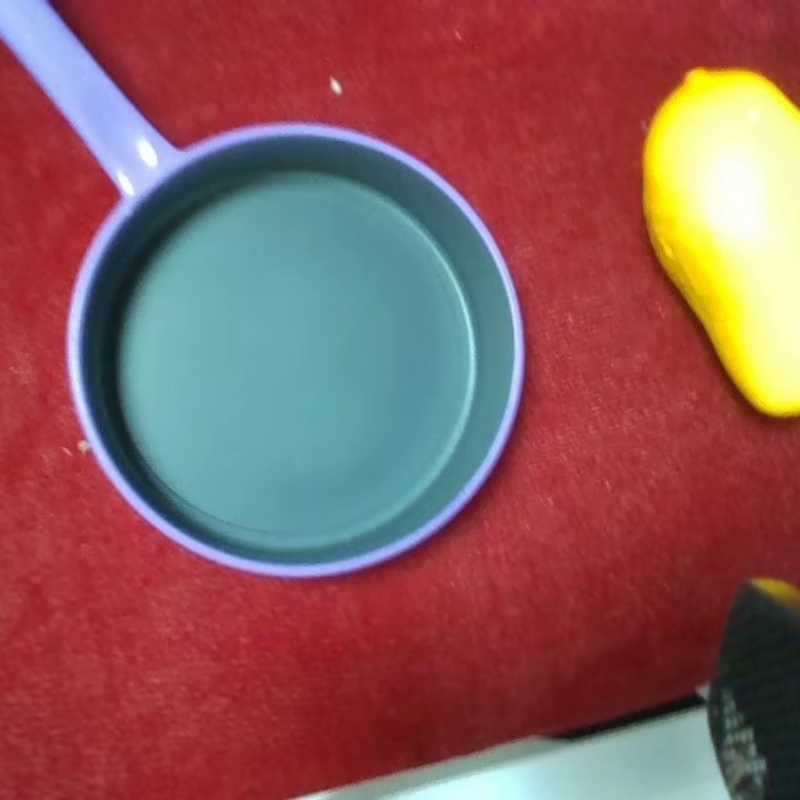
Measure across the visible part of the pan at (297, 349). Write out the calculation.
True span ≈ 13.3 cm
Edge pixels: (71, 309), (470, 208)
Span in the image = √((470 − 71)² + (309 − 208)²) = 412 px
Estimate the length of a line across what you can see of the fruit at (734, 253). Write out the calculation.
True span ≈ 10.6 cm
Edge pixels: (734, 70), (734, 382)
Span in the image = 382 − 70 = 312 px
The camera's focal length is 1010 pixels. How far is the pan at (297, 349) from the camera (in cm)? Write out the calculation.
Depth = focal length × true span ÷ span in the image = 1010 × 13.3 ÷ 412 = 32.6 cm
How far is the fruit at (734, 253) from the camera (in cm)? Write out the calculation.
Depth = focal length × true span ÷ span in the image = 1010 × 10.6 ÷ 312 = 34.3 cm
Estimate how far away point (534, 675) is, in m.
0.365
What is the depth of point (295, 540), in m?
0.351
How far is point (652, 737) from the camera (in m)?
0.369
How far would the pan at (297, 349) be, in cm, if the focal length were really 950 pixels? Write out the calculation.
Depth = focal length × true span ÷ span in the image = 950 × 13.3 ÷ 412 = 30.7 cm
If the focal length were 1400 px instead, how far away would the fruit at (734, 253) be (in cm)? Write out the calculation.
Depth = focal length × true span ÷ span in the image = 1400 × 10.6 ÷ 312 = 47.6 cm
